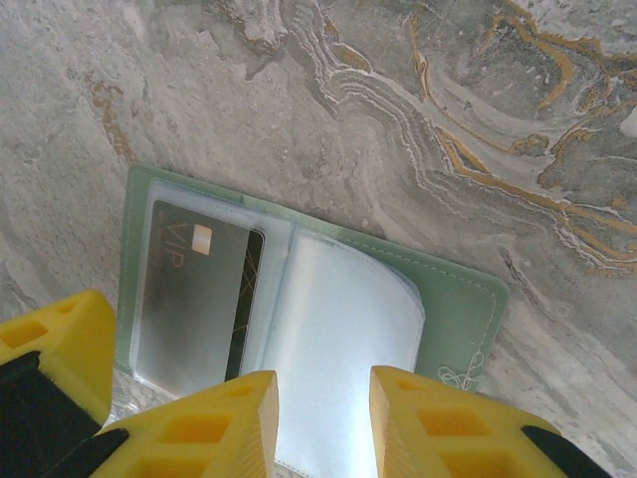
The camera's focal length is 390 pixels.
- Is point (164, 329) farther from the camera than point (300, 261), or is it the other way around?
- Point (164, 329).
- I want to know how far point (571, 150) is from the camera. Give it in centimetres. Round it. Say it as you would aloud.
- Eleven centimetres.
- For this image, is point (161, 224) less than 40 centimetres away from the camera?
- Yep.
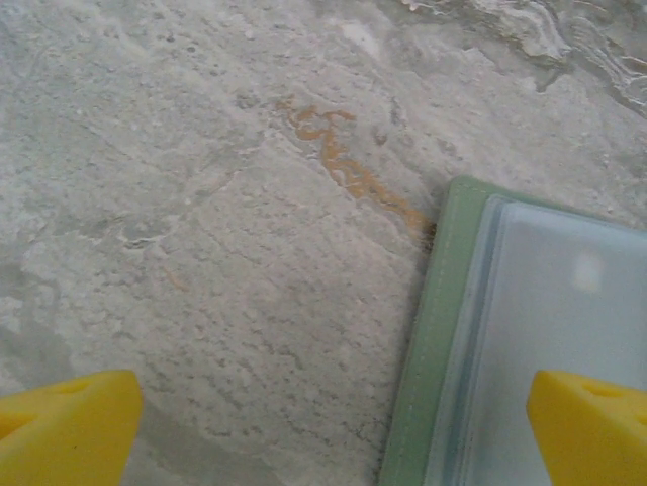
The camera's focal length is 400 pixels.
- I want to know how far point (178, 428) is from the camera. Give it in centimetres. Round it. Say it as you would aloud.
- Twelve centimetres.
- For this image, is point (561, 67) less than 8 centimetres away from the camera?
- Nope.
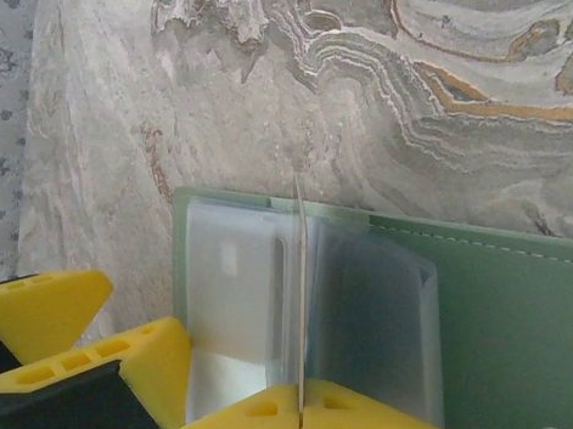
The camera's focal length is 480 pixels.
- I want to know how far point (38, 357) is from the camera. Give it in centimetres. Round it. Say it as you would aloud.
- Twenty-four centimetres.
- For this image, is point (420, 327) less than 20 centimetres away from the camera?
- Yep.
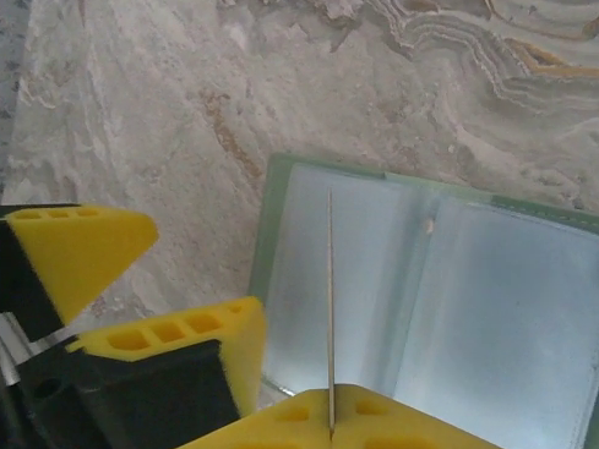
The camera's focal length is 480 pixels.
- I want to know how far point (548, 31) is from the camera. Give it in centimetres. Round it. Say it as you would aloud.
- Fifteen centimetres.
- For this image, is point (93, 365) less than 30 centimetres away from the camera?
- Yep.
